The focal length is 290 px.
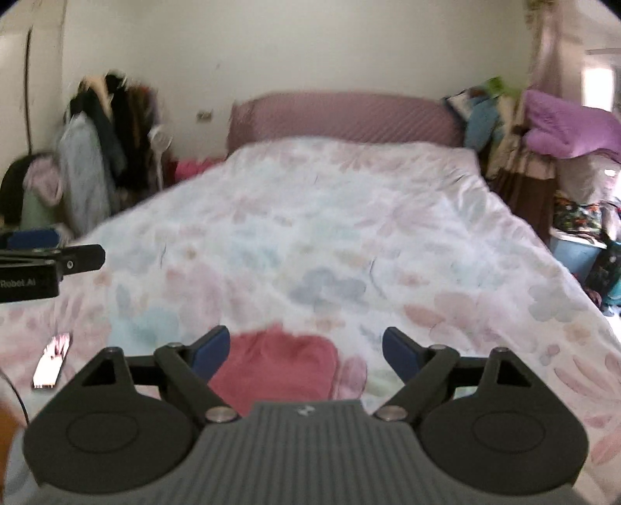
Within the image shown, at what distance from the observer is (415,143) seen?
5.426 ft

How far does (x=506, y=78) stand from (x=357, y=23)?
50.70 inches

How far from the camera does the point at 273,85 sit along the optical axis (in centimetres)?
217.9

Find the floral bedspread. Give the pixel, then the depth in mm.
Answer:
(318, 241), 860 mm

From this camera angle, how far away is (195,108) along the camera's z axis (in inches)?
95.08

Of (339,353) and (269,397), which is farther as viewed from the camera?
(339,353)

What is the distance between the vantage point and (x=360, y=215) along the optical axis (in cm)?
103.7

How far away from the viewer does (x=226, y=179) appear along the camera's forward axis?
1.60 metres

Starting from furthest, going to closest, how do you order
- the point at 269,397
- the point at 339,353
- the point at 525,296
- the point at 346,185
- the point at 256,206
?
the point at 346,185
the point at 256,206
the point at 525,296
the point at 339,353
the point at 269,397

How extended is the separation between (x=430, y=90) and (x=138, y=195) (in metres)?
2.69

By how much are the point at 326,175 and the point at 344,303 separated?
1.12m

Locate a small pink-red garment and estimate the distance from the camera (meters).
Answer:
[278,367], 0.407 meters

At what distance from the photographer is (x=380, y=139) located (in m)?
1.85

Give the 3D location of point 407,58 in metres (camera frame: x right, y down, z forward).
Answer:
(0.787, -1.603, 1.784)

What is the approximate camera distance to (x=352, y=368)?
442 mm

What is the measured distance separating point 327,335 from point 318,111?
1928 millimetres

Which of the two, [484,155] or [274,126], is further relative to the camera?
[274,126]

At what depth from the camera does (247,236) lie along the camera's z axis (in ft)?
2.97

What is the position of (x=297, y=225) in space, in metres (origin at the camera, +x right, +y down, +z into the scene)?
(-0.034, -0.121, 0.967)

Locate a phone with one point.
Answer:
[52,365]
